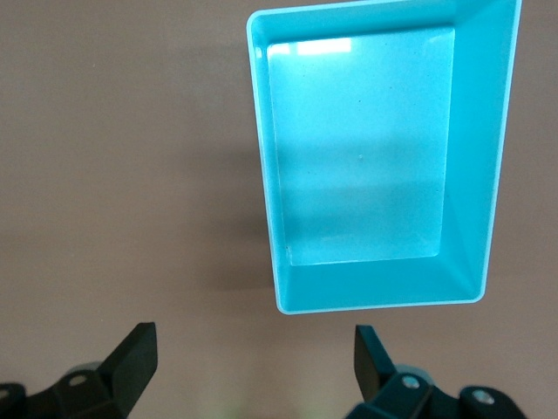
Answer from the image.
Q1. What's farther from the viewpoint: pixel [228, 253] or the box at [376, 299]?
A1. Pixel [228, 253].

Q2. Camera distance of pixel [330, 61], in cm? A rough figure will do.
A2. 40 cm.

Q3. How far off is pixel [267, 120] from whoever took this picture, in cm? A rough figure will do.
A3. 39 cm.

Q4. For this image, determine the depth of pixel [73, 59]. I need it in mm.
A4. 410 mm.

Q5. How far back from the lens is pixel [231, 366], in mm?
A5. 552 mm.

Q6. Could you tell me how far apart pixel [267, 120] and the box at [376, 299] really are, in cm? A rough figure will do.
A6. 24 cm.

